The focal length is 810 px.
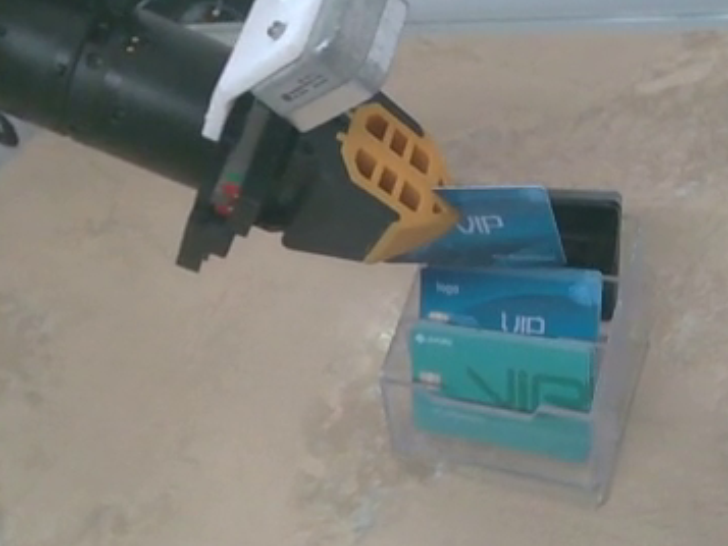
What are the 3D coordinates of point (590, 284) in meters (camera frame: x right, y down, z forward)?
(0.101, 0.005, 0.357)

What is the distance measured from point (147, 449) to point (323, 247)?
20.6 centimetres

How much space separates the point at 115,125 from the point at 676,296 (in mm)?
286

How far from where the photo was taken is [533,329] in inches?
14.59

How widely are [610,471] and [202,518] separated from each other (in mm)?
207

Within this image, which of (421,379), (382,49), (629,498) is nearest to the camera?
(382,49)

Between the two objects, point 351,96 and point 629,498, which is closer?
point 351,96

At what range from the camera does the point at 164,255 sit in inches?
23.15

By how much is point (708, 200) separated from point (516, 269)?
14.6 cm

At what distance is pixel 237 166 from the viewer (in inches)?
10.83

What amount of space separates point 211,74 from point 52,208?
459mm

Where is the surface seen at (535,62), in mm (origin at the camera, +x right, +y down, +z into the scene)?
(127, -156, 595)

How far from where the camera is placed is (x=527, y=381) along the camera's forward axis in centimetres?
36.1

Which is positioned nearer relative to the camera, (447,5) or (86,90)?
(86,90)

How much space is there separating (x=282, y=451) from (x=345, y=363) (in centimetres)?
6.2

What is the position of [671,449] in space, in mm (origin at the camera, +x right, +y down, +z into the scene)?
(137, 79, 356)

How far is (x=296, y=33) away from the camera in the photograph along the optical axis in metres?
0.235

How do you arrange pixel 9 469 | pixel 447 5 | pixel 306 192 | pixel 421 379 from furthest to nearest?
pixel 447 5, pixel 9 469, pixel 421 379, pixel 306 192

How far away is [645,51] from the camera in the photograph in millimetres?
558

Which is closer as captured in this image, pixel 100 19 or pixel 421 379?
pixel 100 19

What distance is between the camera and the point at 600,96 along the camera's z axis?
1.776 ft

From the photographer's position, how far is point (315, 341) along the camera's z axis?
477mm

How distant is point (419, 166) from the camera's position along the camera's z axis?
0.330 metres
